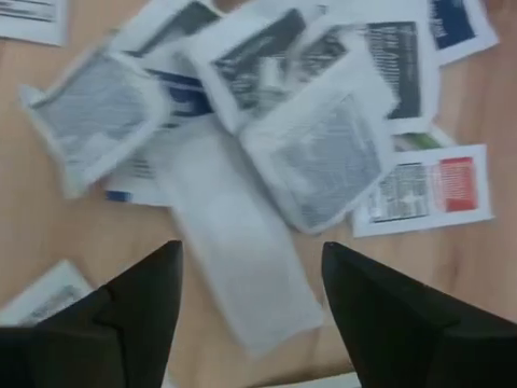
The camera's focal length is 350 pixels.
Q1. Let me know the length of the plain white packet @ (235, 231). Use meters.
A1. I'd say 0.086 m.

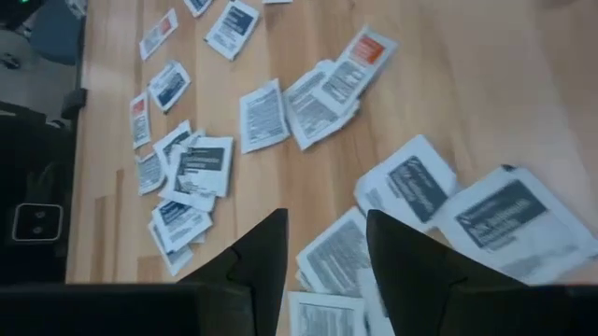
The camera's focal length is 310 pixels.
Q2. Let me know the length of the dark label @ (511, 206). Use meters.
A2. I'd say 0.036 m.

